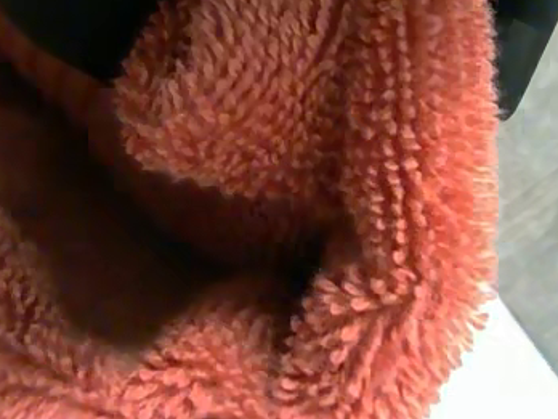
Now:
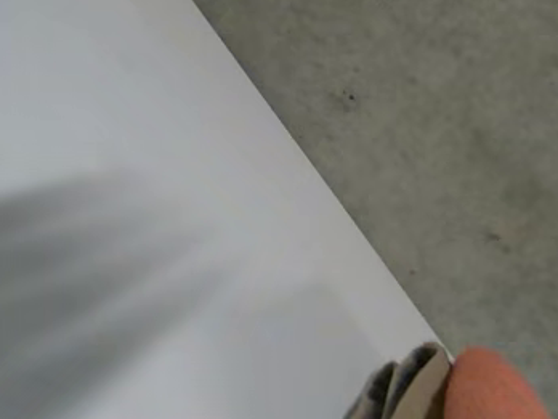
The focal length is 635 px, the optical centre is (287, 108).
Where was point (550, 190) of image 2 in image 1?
out of view
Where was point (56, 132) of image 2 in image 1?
out of view
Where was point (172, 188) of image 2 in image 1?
out of view
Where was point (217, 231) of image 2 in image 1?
out of view
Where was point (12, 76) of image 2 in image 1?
out of view
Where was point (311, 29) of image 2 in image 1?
out of view
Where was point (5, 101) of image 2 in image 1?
out of view
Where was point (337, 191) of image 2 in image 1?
out of view
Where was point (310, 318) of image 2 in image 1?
out of view
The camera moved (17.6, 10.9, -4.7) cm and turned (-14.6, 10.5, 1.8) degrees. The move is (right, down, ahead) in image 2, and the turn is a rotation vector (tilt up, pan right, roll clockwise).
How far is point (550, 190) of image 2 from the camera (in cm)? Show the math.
Match in image 1: out of view, so can't triangulate
Estimated depth ≈ 61.9 cm
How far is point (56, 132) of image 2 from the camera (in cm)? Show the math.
Match in image 1: out of view, so can't triangulate
Estimated depth ≈ 33.0 cm
